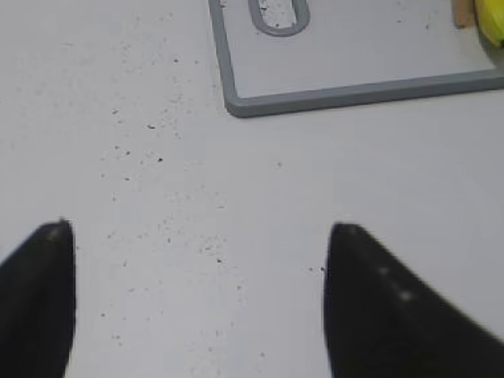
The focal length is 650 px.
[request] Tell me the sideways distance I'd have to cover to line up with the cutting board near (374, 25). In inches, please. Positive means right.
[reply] 5
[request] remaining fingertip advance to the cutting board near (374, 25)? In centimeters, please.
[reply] 33
